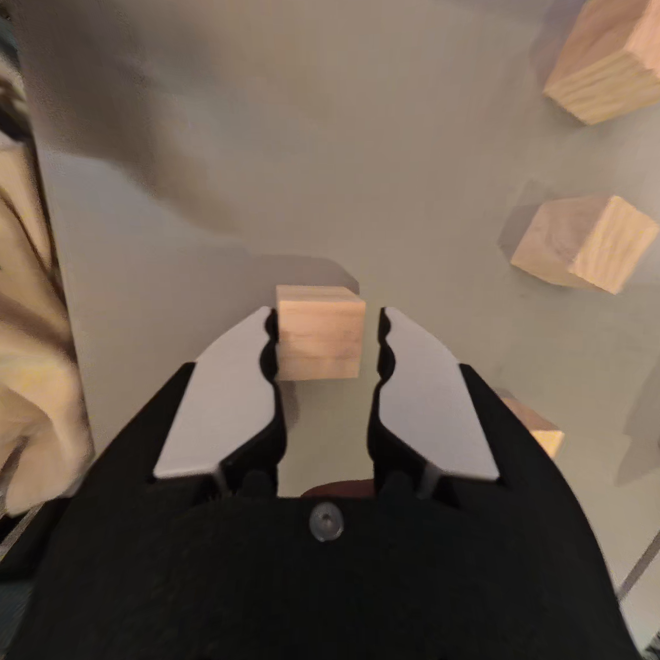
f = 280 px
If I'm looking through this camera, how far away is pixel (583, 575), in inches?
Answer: 1.8 inches
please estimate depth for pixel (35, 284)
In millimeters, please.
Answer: 191 millimeters
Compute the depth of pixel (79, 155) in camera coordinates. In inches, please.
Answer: 4.6 inches
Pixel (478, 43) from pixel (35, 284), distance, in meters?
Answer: 0.300 meters
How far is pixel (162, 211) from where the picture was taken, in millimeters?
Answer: 131 millimeters
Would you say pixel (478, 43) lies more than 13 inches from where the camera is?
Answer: No
